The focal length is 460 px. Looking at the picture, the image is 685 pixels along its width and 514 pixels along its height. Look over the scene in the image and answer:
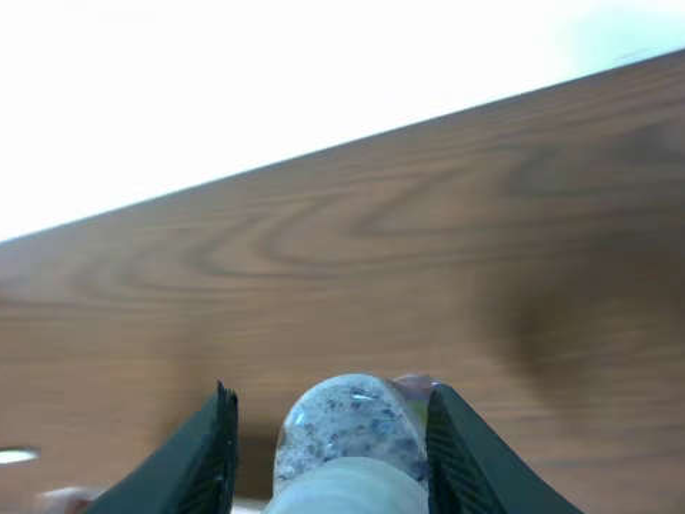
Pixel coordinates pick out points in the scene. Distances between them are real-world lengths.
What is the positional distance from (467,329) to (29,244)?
2.168 feet

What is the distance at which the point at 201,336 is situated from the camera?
0.457 metres

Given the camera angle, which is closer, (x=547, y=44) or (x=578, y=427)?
(x=578, y=427)

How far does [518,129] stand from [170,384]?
39.9cm

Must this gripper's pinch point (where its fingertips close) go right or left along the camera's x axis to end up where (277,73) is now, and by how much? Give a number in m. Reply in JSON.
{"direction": "left", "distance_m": 0.054}

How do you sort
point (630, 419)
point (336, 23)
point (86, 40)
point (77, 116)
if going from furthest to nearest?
point (77, 116) → point (86, 40) → point (336, 23) → point (630, 419)

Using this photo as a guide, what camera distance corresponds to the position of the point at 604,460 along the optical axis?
27.8cm

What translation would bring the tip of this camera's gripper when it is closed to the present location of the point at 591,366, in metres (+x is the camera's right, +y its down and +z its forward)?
(0.163, 0.036, 0.206)

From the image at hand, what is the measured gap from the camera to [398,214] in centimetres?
41.3

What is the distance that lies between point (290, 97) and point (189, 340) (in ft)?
0.841

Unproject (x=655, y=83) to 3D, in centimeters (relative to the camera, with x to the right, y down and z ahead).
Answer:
(24.1, -13.4, 35.8)

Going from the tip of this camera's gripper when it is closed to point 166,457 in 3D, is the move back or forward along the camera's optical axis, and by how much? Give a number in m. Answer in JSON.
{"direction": "back", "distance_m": 0.026}

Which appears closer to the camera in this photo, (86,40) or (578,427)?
(578,427)

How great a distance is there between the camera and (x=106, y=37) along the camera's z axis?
36.5 cm

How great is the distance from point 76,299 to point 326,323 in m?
0.366

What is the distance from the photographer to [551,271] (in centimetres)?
33.6

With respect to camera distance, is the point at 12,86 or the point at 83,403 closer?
the point at 12,86

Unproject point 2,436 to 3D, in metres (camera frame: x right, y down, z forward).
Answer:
(-0.400, 0.211, 0.532)

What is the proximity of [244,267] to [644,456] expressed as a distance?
355mm

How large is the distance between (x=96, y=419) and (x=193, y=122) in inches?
12.71

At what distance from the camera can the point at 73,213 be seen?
64.0 cm

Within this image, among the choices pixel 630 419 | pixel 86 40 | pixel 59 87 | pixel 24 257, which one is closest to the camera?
pixel 630 419

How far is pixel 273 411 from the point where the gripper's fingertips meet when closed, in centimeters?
31.4

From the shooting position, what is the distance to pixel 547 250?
343 mm

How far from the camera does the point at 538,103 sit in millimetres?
395

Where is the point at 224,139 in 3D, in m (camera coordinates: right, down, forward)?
(-0.123, -0.122, 0.479)

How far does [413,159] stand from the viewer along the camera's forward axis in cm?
43.0
